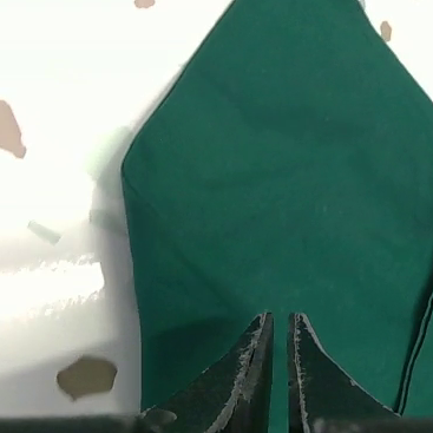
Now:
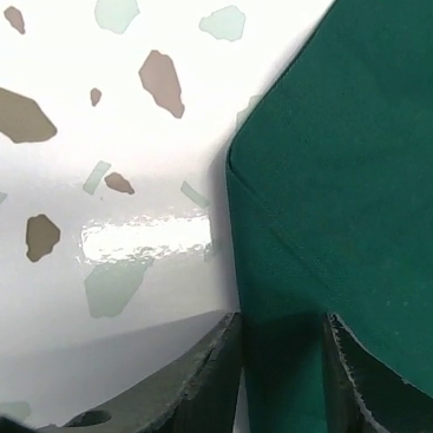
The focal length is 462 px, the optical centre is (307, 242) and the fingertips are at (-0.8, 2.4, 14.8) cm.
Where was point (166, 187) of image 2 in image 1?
[12, 225]
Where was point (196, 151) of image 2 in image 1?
[44, 188]
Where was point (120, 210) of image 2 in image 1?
out of view
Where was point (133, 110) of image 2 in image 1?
out of view
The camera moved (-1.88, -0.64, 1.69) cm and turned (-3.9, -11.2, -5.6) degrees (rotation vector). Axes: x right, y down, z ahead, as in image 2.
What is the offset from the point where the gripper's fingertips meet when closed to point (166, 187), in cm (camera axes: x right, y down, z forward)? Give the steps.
Match in image 1: (12, 225)
Lens distortion: small, but the point shifts too little to triangulate reliably
Depth ~ 14.1 cm
Right of the camera = (x - centre x) * depth / focal length = (166 - 307) * 14.1 / 462 = -4.3 cm
Down from the camera = (y - centre y) * depth / focal length = (187 - 242) * 14.1 / 462 = -1.7 cm
Offset = (right, down, depth) - fingertips = (-4.3, -1.7, 14.1) - (-0.8, 2.4, 14.8) = (-3.5, -4.1, -0.7) cm
Between the fingers? no
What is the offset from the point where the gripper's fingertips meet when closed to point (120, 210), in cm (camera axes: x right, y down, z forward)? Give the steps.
Match in image 1: out of view, so can't triangulate
Depth ~ 13.5 cm
Right of the camera = (x - centre x) * depth / focal length = (120 - 307) * 13.5 / 462 = -5.5 cm
Down from the camera = (y - centre y) * depth / focal length = (210 - 242) * 13.5 / 462 = -0.9 cm
Offset = (right, down, depth) - fingertips = (-5.5, -0.9, 13.5) - (-0.8, 2.4, 14.8) = (-4.7, -3.3, -1.3) cm
Between the fingers? no
